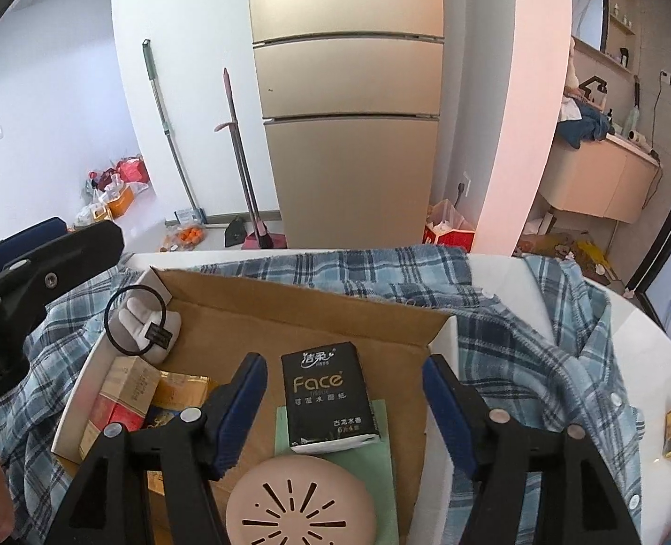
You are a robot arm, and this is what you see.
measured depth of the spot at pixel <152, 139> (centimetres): 125.0
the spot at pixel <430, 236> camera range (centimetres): 110.7
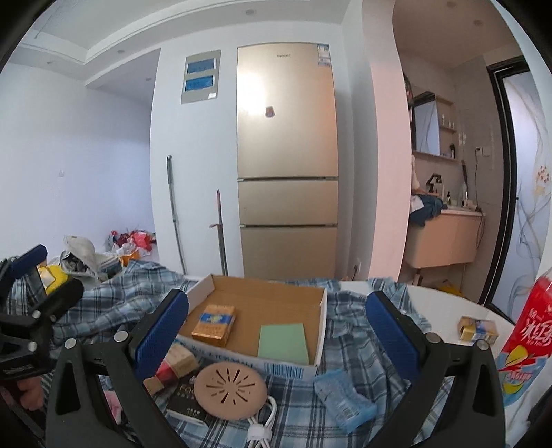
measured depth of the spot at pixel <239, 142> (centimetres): 102.8
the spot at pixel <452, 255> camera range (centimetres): 117.2
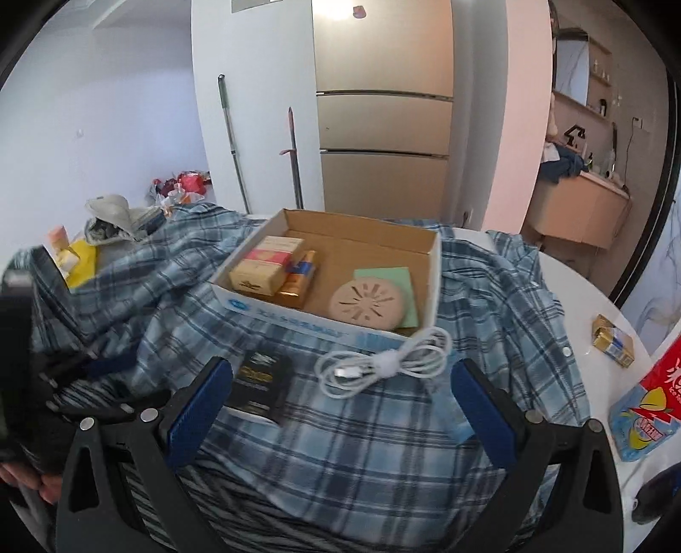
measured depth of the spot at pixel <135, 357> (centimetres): 23.5
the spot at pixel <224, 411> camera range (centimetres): 20.3
